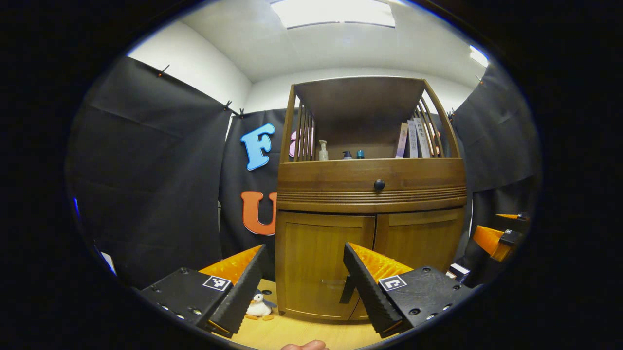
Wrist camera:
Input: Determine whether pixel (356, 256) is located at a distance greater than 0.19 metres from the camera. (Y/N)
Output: N
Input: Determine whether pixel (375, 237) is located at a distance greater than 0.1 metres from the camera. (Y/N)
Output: Y
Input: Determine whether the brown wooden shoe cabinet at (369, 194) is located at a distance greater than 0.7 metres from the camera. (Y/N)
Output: N
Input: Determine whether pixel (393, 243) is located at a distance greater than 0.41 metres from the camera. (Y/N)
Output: N
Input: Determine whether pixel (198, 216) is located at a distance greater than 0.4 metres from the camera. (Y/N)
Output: Y
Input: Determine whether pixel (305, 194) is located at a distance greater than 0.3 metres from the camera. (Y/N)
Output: Y
